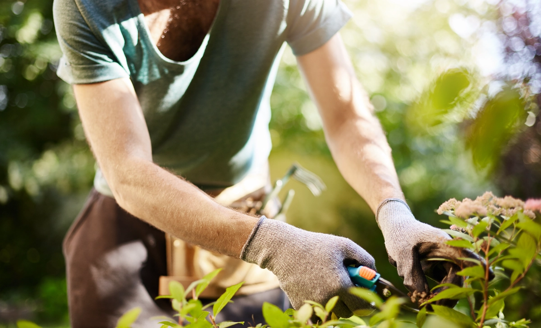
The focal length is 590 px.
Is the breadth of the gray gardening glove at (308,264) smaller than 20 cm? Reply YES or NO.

YES

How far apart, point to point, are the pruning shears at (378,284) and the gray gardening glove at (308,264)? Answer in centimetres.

9.0

